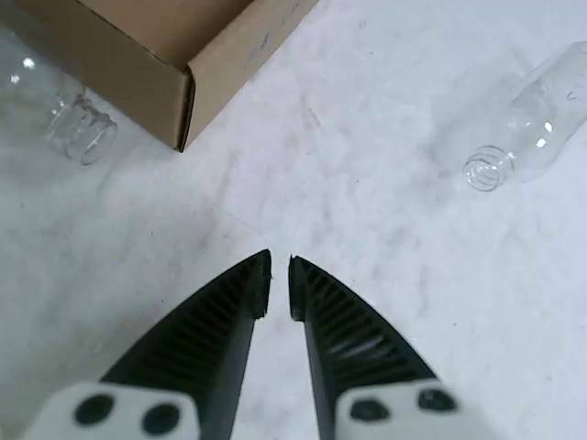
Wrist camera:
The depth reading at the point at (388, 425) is 72 mm.
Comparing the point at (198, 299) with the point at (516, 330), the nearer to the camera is the point at (198, 299).
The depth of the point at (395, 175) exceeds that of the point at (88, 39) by 69 mm.
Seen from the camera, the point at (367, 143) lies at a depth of 209 mm.
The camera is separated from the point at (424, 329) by 186 mm.
